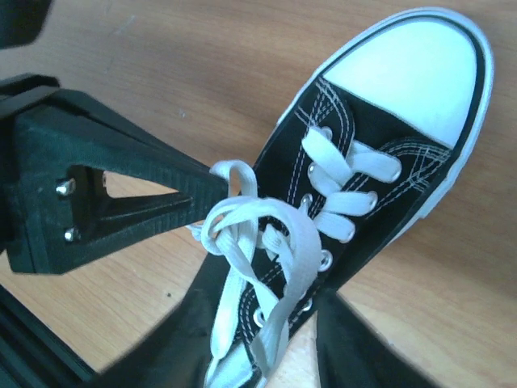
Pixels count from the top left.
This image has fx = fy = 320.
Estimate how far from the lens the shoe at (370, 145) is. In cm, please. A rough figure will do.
14
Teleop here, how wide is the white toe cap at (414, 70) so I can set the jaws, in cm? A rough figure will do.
5
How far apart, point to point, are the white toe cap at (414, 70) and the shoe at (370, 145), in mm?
38
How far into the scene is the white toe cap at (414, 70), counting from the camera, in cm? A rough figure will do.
14
